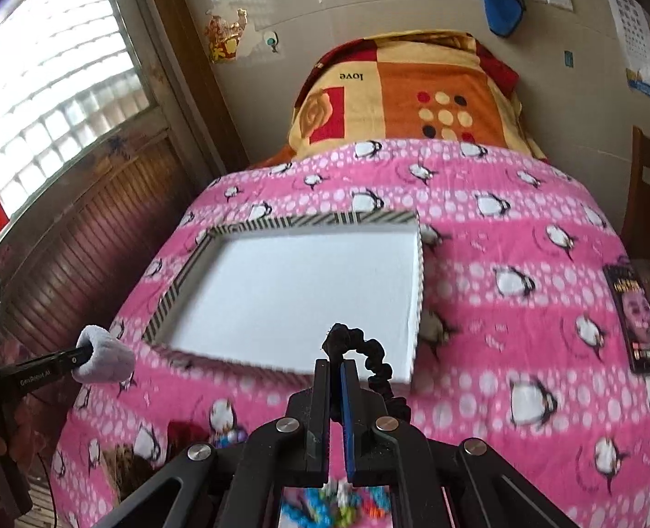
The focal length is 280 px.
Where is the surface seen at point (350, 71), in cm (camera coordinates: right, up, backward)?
(5.9, 46.3, -56.1)

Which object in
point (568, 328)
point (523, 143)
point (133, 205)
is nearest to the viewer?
point (568, 328)

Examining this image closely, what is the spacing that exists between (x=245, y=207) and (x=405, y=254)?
12.92 inches

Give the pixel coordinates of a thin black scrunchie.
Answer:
(367, 352)

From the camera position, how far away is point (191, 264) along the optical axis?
0.406 meters

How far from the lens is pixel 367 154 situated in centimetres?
49.1

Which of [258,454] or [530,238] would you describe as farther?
[530,238]

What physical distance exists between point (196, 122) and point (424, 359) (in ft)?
2.831

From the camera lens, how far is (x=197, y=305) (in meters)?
0.375

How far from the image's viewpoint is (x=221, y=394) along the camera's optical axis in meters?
0.265

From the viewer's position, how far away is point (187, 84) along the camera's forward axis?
0.643 meters

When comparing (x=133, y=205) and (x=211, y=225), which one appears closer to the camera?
(x=211, y=225)

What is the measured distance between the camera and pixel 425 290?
301mm

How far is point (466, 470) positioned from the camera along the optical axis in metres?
0.050

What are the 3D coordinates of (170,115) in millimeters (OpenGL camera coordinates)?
(-432, 434, -640)

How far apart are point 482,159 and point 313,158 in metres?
0.326

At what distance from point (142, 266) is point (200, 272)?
12.96 inches

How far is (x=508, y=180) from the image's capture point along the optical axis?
0.379 metres
